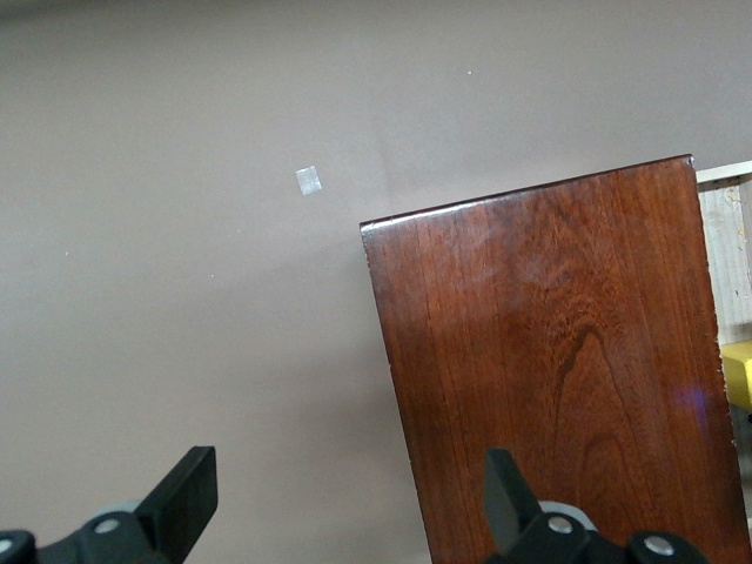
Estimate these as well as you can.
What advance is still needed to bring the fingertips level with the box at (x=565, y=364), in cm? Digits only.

18.8

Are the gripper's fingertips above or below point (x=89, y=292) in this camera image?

below

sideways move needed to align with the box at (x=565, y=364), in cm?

15.5 right

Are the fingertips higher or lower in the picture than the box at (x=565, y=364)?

lower

